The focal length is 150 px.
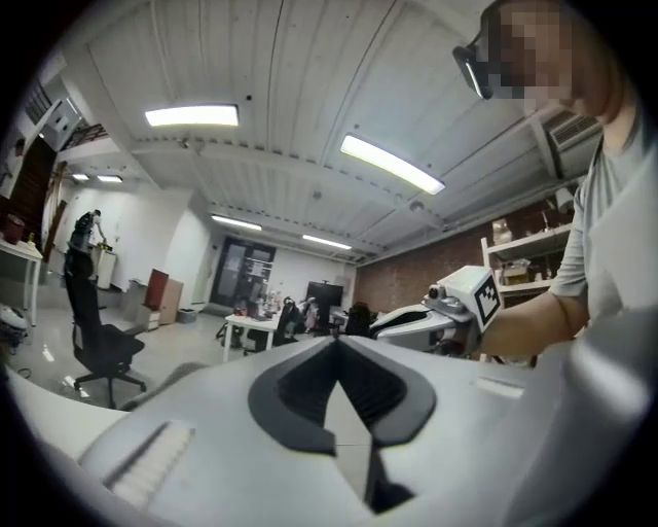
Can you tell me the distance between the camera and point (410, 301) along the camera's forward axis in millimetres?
3074

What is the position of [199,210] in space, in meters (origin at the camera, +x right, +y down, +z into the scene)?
(-3.107, -1.160, 2.861)

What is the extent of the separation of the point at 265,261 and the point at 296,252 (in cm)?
101.8

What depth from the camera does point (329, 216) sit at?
333.5cm

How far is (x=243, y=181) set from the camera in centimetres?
240.9

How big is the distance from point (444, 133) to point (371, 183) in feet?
3.936

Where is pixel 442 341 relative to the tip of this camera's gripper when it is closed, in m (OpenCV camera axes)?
(0.126, 0.046, 0.046)

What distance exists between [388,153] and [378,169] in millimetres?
700

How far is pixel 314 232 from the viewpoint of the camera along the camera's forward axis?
13.083 ft

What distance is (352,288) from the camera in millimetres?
5362

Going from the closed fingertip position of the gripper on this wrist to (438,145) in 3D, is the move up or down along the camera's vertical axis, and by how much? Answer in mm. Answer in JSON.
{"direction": "up", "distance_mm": 1336}

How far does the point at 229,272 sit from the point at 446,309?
17.228ft

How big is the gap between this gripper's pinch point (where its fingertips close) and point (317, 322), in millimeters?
5077

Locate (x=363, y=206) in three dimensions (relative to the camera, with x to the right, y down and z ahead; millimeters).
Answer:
(548, -1004, 2772)

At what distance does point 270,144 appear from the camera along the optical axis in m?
1.653

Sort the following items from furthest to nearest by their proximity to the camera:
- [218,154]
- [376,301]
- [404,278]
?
[376,301] > [404,278] > [218,154]

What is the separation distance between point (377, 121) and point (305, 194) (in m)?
1.708

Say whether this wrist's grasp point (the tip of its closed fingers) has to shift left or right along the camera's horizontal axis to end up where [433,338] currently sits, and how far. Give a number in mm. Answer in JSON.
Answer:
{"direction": "right", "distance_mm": 109}

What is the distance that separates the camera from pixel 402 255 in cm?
369.1

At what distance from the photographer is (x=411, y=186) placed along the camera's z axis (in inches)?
81.17

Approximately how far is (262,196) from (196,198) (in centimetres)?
160.0

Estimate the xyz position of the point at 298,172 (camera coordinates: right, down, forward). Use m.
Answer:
(-0.465, -1.165, 1.871)

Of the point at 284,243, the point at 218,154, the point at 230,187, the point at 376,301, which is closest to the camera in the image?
the point at 218,154

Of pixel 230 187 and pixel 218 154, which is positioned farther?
pixel 230 187

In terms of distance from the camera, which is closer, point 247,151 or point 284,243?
point 247,151

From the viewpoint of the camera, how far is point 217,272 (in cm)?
411.0

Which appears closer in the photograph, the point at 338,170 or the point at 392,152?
the point at 392,152
